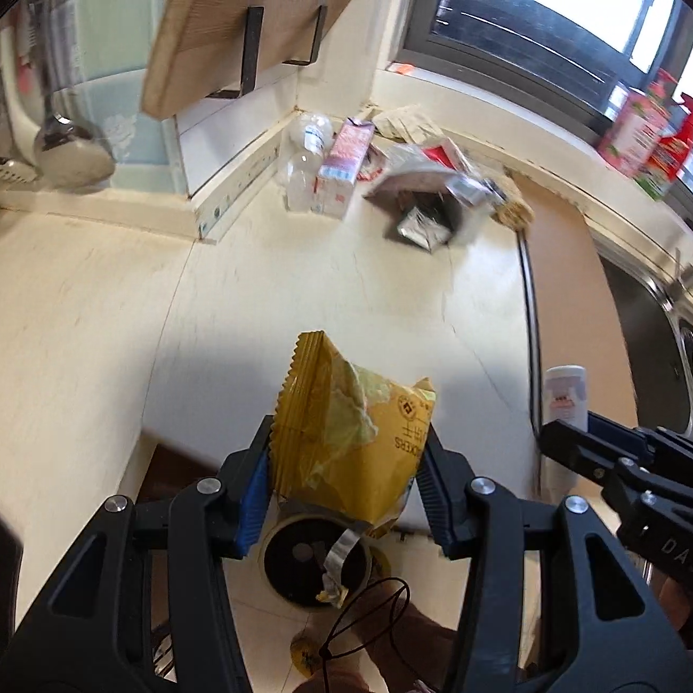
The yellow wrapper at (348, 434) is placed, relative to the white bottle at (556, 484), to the left in this shot.
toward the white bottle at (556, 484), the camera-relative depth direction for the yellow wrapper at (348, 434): farther
